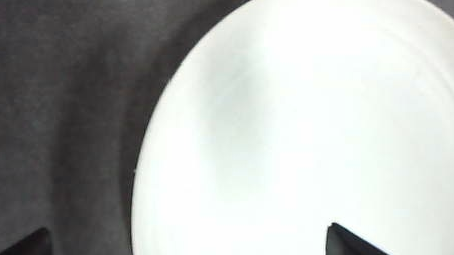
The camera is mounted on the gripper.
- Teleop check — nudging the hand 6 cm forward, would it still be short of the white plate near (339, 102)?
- yes
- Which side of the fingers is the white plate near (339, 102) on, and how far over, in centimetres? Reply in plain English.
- I'd say 7.2 cm to the right.
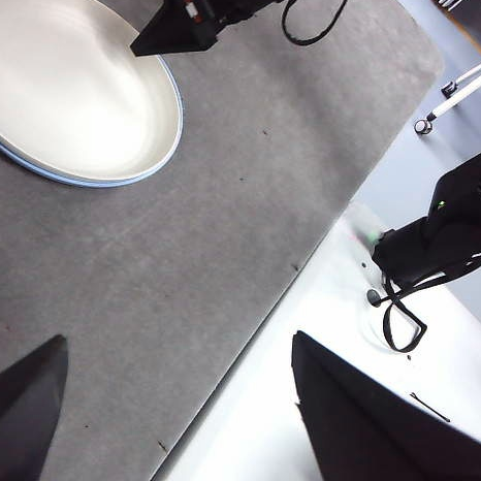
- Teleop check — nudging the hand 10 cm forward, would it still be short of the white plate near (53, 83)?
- yes
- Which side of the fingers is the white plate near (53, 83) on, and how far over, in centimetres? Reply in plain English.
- I'd say 11.5 cm to the left.
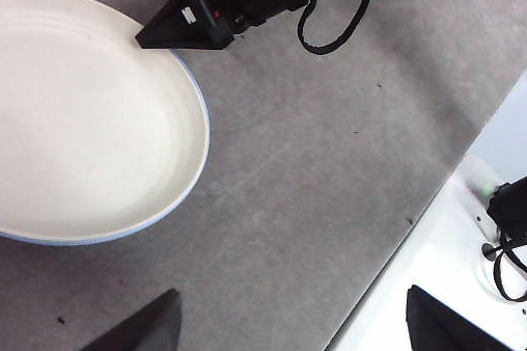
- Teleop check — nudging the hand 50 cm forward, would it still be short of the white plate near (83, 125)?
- no
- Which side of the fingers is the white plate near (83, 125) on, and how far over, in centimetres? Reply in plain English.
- I'd say 14.8 cm to the left.
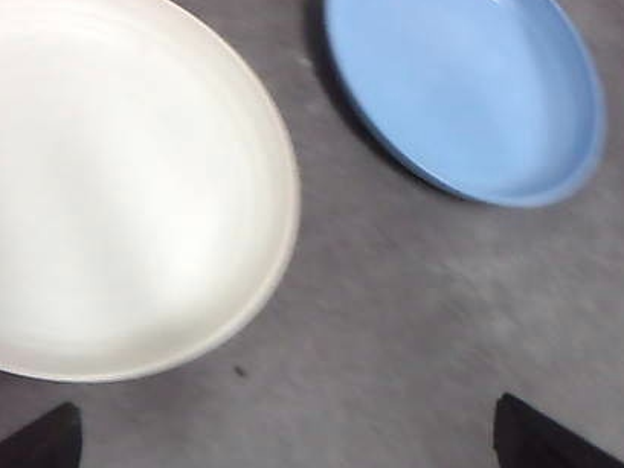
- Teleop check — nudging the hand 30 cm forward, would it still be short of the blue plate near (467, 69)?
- yes
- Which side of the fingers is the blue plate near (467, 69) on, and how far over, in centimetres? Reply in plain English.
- I'd say 11.5 cm to the right.
